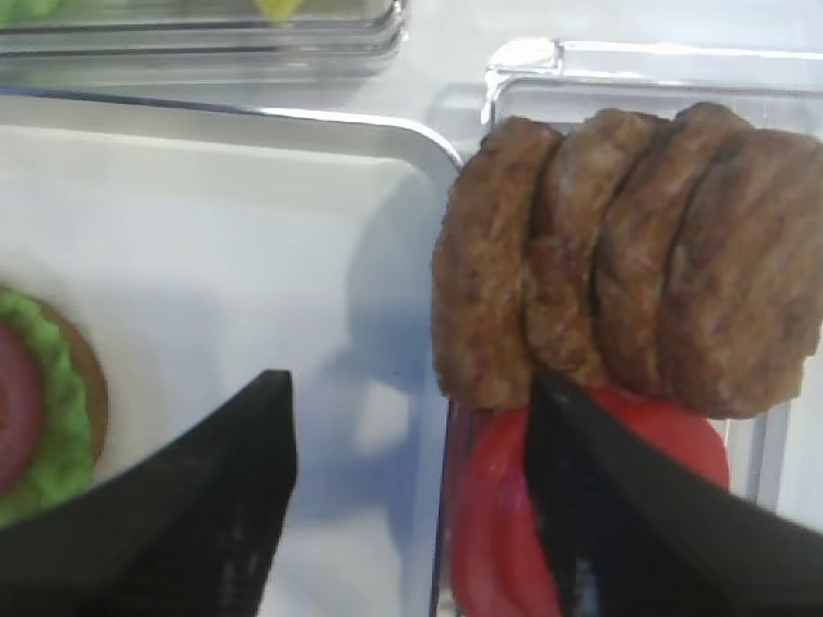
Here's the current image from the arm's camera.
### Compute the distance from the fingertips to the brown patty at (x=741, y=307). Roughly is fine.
~0.10 m

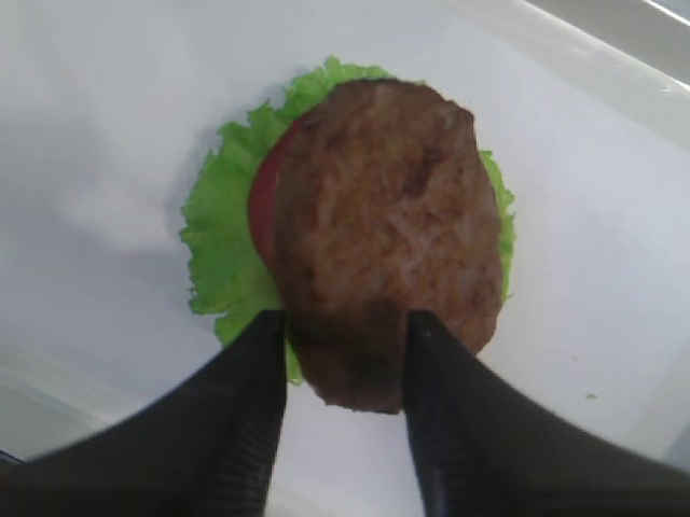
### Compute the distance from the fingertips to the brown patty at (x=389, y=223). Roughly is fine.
~0.03 m

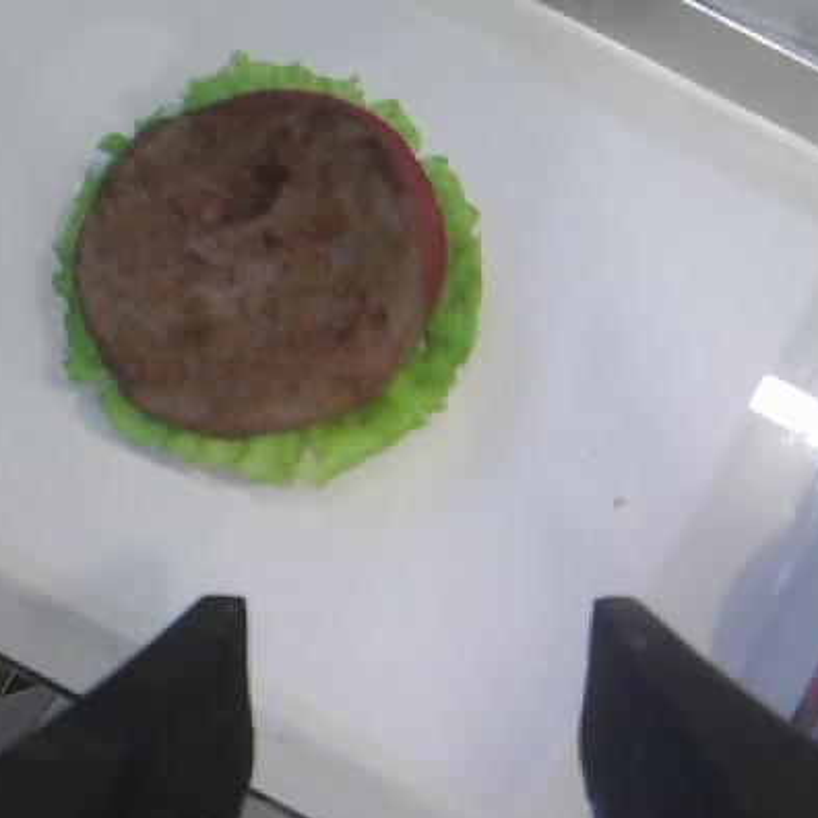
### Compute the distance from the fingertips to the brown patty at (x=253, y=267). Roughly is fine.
~0.16 m

